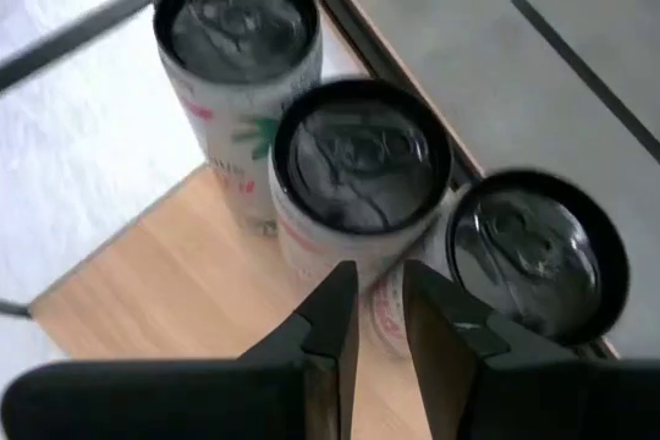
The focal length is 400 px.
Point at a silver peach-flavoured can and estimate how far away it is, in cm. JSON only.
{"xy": [523, 243], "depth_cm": 11.5}
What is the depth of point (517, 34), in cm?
153.9
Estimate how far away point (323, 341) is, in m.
0.063
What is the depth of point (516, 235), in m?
0.116
